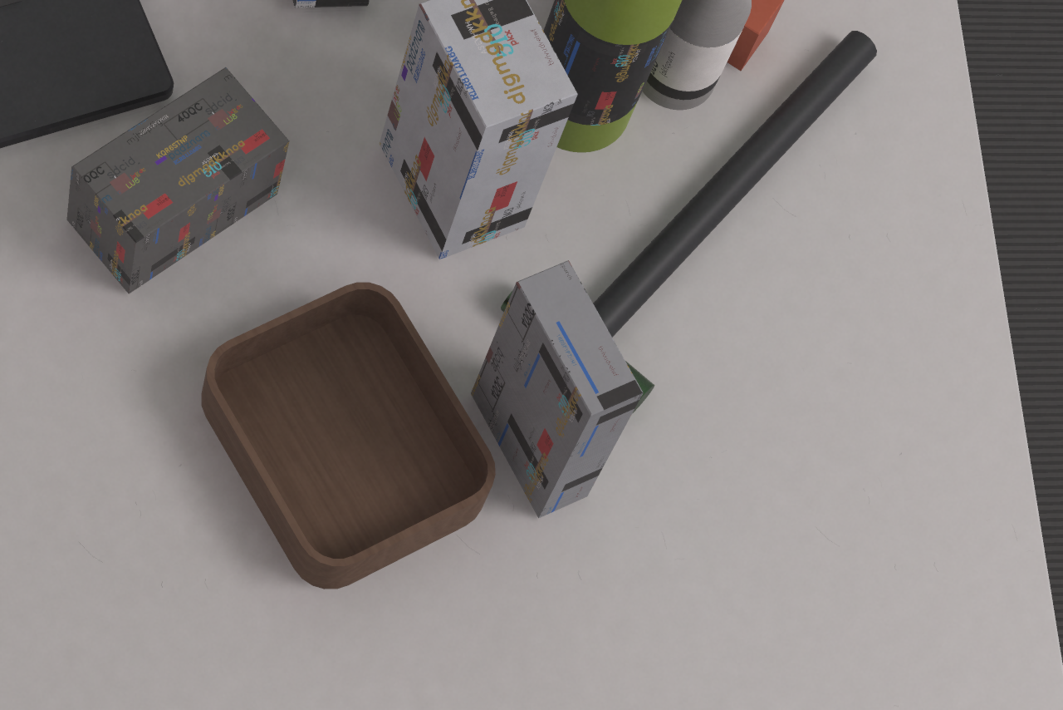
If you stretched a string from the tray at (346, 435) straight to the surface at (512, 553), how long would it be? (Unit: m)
About 0.13 m apart.

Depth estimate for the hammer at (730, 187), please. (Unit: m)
2.06 m from the camera.

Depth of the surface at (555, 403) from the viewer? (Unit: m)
1.86 m or so.

